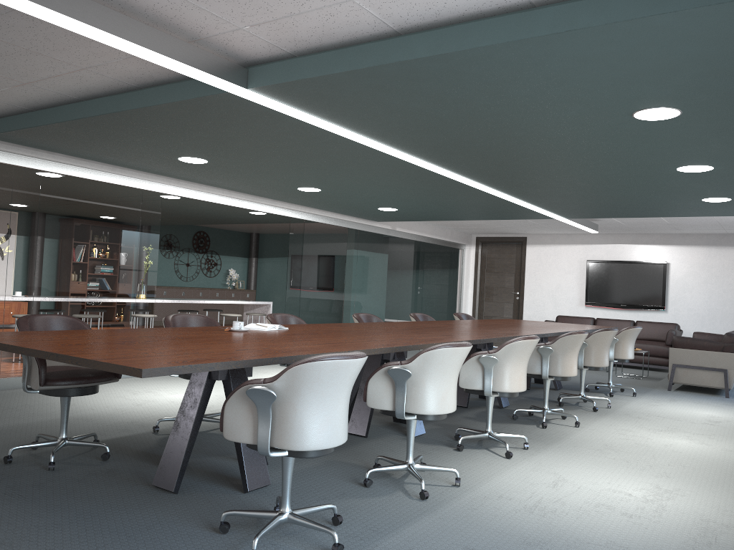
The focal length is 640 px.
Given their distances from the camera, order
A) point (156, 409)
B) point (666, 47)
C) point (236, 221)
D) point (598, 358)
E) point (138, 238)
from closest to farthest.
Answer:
1. point (666, 47)
2. point (156, 409)
3. point (598, 358)
4. point (138, 238)
5. point (236, 221)

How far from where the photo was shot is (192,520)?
2.65 metres

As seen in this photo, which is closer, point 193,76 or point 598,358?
point 193,76

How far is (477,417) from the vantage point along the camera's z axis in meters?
5.22

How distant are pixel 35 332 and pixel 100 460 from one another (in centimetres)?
83

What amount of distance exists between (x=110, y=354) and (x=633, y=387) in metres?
6.76

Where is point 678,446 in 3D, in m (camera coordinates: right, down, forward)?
(2.22, 1.23, 4.54)

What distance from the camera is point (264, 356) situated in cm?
258

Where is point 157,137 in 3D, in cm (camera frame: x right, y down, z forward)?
(-155, -101, 469)

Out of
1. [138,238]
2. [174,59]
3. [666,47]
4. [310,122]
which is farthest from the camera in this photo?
[138,238]

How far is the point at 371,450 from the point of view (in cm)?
395

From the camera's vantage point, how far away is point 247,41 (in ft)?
10.3

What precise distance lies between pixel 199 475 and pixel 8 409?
2.15m

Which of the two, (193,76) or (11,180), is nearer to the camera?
(193,76)

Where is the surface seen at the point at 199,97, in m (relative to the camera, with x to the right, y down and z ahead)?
(-0.95, -1.00, 3.59)

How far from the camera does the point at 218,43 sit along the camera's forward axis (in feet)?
10.4

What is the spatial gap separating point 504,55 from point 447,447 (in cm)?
250

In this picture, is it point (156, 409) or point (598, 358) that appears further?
point (598, 358)

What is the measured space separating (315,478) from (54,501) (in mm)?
1225

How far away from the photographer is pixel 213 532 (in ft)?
8.34

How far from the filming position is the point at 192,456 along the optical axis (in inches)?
142

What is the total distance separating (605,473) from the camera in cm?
373

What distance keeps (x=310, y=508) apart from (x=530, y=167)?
340cm
